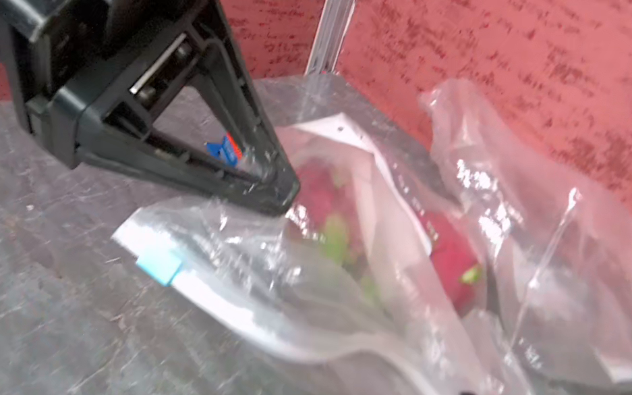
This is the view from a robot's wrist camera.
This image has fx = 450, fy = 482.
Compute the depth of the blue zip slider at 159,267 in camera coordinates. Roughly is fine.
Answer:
About 0.17 metres.
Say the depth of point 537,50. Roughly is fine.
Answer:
Roughly 0.53 metres from the viewpoint.
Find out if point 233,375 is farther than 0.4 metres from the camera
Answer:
Nope
